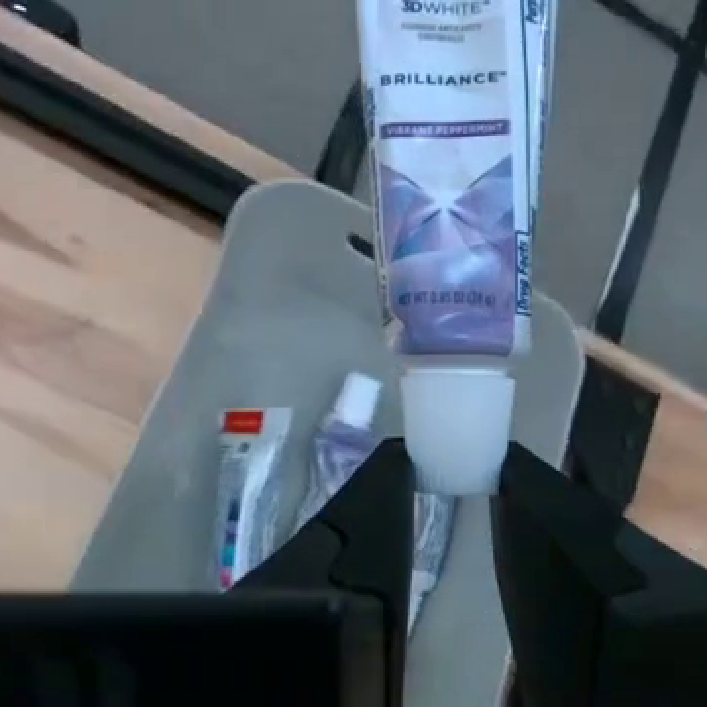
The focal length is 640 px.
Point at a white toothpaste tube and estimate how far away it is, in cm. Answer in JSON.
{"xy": [254, 429], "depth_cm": 25.5}
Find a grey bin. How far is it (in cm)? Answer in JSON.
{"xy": [287, 326], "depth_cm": 28.8}
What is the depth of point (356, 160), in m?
0.277
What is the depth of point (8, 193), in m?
0.266
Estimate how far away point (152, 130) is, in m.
0.273
